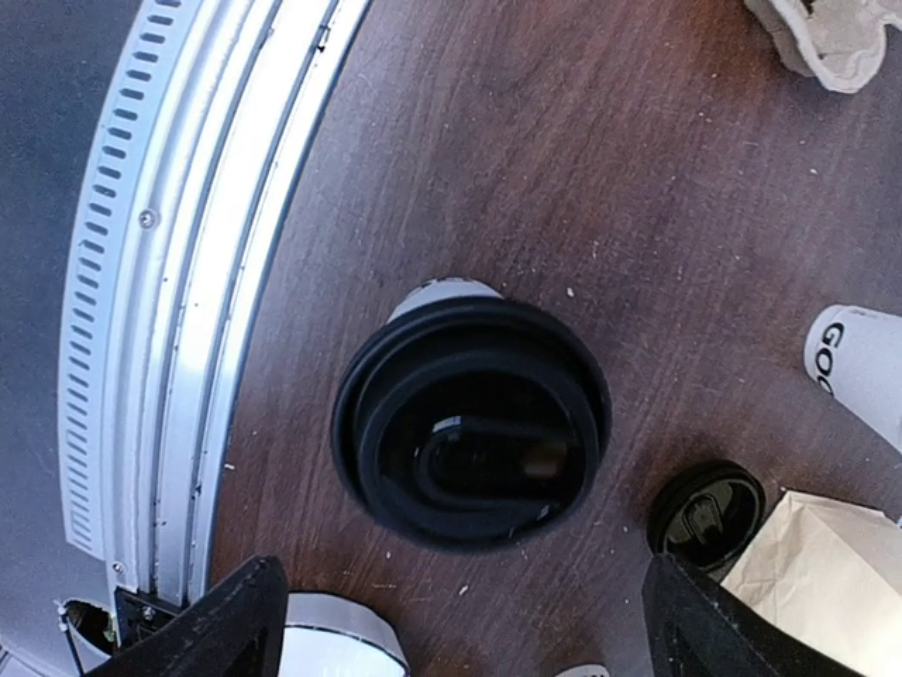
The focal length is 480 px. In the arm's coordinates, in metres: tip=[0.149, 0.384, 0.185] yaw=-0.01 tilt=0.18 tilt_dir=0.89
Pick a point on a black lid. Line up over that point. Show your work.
Black lid: pixel (706, 515)
Where the gripper would land: (447, 483)
Gap right in the image ≈ 0.190 m
Gap up in the image ≈ -0.128 m
Image right, in the arm's axes = (cos(yaw), sin(yaw)) = (cos(-0.01), sin(-0.01)) = (1.000, -0.010)
Image up, in the arm's axes = (-sin(yaw), cos(yaw)) = (0.010, 1.000)
Move = gap right × image right + gap up × image up = 0.190 × (1.000, -0.010) + (-0.128) × (0.010, 1.000) = (0.189, -0.130) m
New position = tip + move = (0.149, 0.384) + (0.189, -0.130) = (0.338, 0.254) m
Distance to move = √(0.189² + (-0.130)²) = 0.229 m
Already lined up (within 0.02 m)? 0.229 ≥ 0.02, so no
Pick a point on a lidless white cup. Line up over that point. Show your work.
Lidless white cup: pixel (853, 344)
Where the gripper would land: (447, 483)
Gap right in the image ≈ 0.266 m
Gap up in the image ≈ 0.004 m
Image right, in the arm's axes = (cos(yaw), sin(yaw)) = (cos(-0.01), sin(-0.01)) = (1.000, -0.010)
Image up, in the arm's axes = (-sin(yaw), cos(yaw)) = (0.010, 1.000)
Move = gap right × image right + gap up × image up = 0.266 × (1.000, -0.010) + 0.004 × (0.010, 1.000) = (0.266, 0.001) m
New position = tip + move = (0.149, 0.384) + (0.266, 0.001) = (0.415, 0.385) m
Distance to move = √(0.266² + 0.001²) = 0.266 m
Already lined up (within 0.02 m)? 0.266 ≥ 0.02, so no
